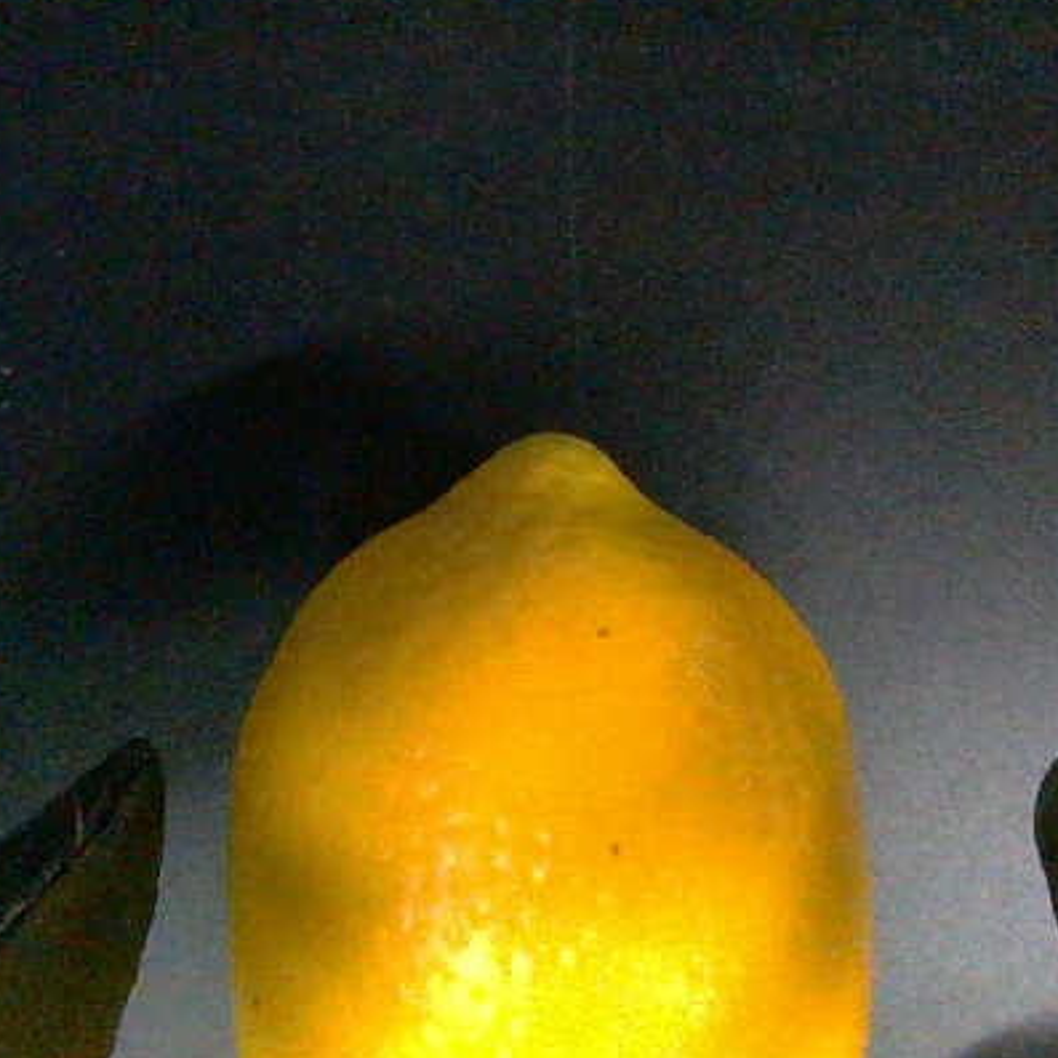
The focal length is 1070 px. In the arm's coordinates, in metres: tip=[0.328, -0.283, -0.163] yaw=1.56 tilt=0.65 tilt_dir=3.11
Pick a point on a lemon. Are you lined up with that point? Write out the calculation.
Lemon: pixel (555, 832)
Spot straight below the gripper: (595, 786)
Error right in the image ≈ -0.005 m
Error up in the image ≈ -0.002 m
Image right, in the arm's axes = (cos(yaw), sin(yaw)) = (cos(1.56), sin(1.56)) = (0.011, 1.000)
Image up, in the arm's axes = (-sin(yaw), cos(yaw)) = (-1.000, 0.011)
Move = error right · image right + error up · image up = -0.005 · (0.011, 1.000) + (-0.002) · (-1.000, 0.011) = (0.002, -0.005) m
Goal = tip + move = (0.328, -0.283) + (0.002, -0.005) = (0.330, -0.288) m
Distance to move = √(0.002² + (-0.005)²) = 0.005 m
Lined up (within 0.02 m)? 0.005 < 0.02, so yes
